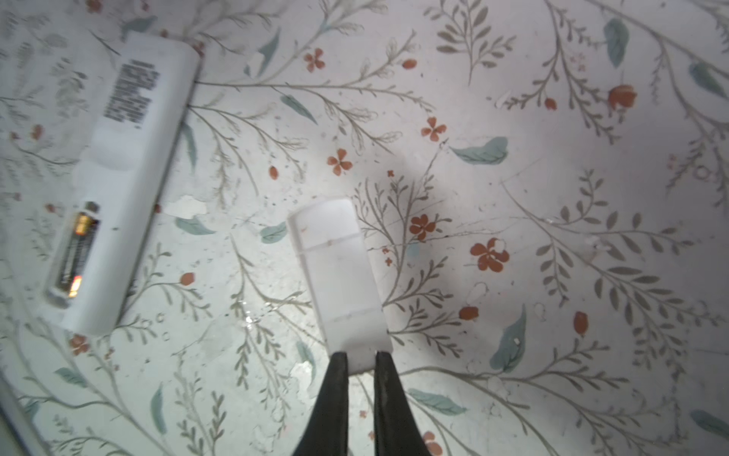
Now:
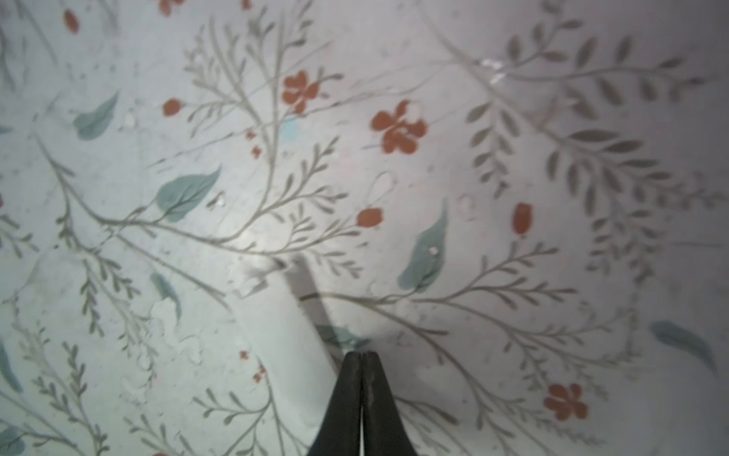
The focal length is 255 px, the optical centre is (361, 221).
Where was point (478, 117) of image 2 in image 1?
[544, 252]
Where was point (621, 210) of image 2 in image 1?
[652, 322]
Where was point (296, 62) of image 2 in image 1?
[421, 209]
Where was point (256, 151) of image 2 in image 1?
[389, 261]
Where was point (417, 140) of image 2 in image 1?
[502, 264]
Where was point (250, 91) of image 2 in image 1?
[387, 223]
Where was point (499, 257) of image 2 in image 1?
[566, 349]
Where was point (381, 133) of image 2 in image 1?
[477, 257]
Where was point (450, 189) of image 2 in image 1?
[527, 298]
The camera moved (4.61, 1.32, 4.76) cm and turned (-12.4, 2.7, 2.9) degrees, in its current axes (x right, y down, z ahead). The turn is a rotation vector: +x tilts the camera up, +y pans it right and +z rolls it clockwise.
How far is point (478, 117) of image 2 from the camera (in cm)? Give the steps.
Match in image 1: (544, 252)
Lens distortion: small
With the camera's turn undone = (544, 252) rotated by (12.4, -2.7, -2.9) degrees = (526, 188)
Parallax in y = 188 - 117 = 71 px
Pixels from centre = 188 - 221 = -33 px
Depth = (focal length * move down - pixels from centre * move ahead) / parallax = (255 * 1.32 - (-33) * 4.76) / 71 = (336.6 - (-157.08)) / 71 = 493.68 / 71 = 7.0 cm
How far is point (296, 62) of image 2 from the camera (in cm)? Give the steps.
Match in image 1: (421, 209)
Lens distortion: small, but non-square pixels can throw off triangulation
Depth ≈ 8.5 cm
